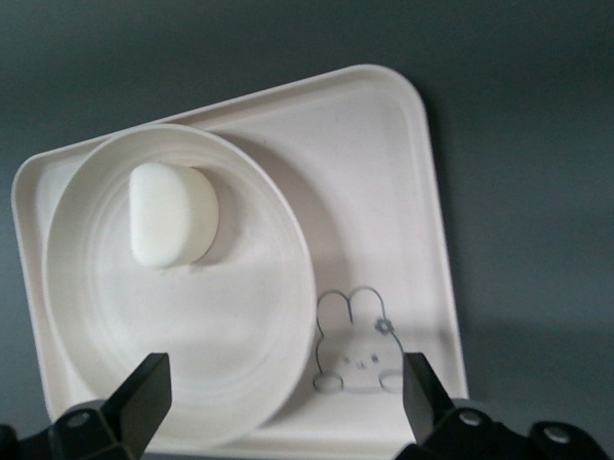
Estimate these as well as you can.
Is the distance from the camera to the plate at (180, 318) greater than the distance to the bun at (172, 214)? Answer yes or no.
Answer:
Yes
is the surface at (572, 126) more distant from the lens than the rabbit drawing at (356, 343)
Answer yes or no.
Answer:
No
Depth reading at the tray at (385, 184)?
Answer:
The tray at (385, 184) has a depth from the camera of 216 mm.
